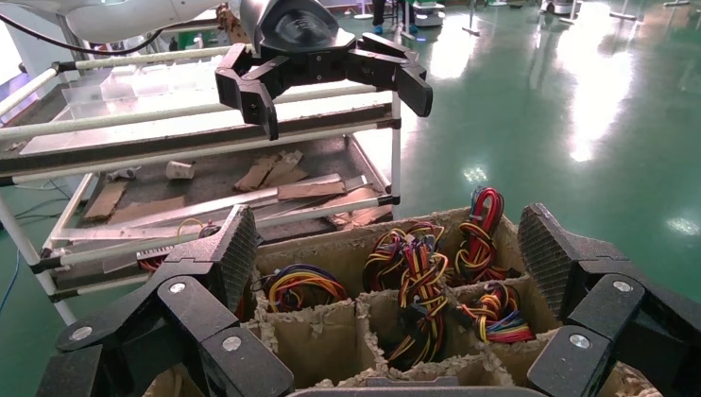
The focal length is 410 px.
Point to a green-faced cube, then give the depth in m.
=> no green-faced cube in this image
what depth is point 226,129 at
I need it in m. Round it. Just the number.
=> 1.1
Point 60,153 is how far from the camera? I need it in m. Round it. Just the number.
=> 1.0
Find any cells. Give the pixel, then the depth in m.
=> 384,317, 0.4 m
